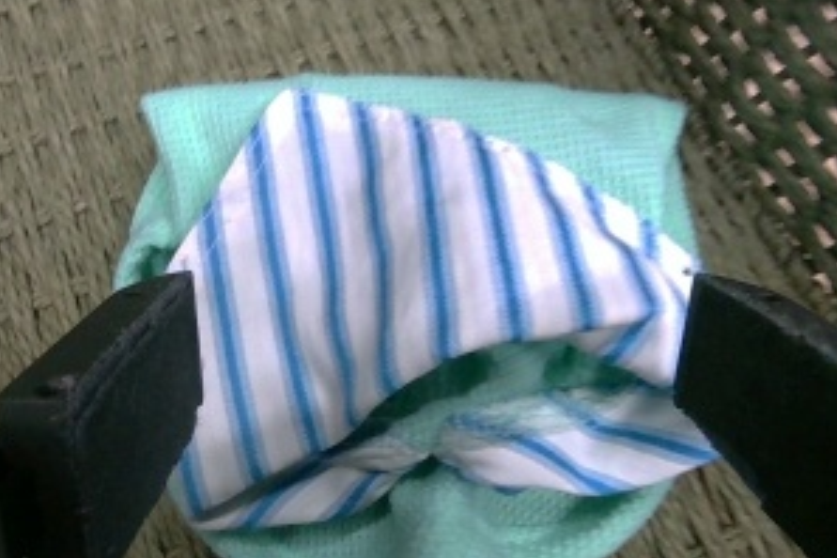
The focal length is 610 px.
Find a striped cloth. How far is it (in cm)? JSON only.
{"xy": [395, 246], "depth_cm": 13.3}
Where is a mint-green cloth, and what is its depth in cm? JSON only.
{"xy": [455, 528], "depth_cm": 13.5}
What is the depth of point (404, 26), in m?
0.203
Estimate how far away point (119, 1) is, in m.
0.202
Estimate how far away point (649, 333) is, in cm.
11.9
